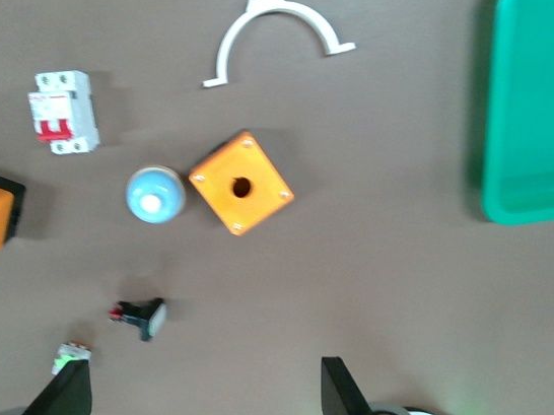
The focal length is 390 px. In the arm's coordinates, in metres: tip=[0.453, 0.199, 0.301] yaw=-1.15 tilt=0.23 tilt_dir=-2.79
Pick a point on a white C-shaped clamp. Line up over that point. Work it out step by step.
White C-shaped clamp: pixel (266, 2)
Spot straight below the gripper: (221, 199)
Offset right in the image ≈ 0.045 m
Offset up in the image ≈ 0.183 m
Image right, in the arm's axes = (cos(yaw), sin(yaw)) = (cos(-1.15), sin(-1.15)) = (0.408, -0.913)
Image up, in the arm's axes = (-sin(yaw), cos(yaw)) = (0.913, 0.408)
Move = offset right × image right + offset up × image up = 0.045 × (0.408, -0.913) + 0.183 × (0.913, 0.408) = (0.185, 0.034) m
Goal = tip + move = (0.453, 0.199) + (0.185, 0.034) = (0.638, 0.233) m
Distance to move = √(0.185² + 0.034²) = 0.188 m
Already lined up (within 0.02 m)? 0.188 ≥ 0.02, so no
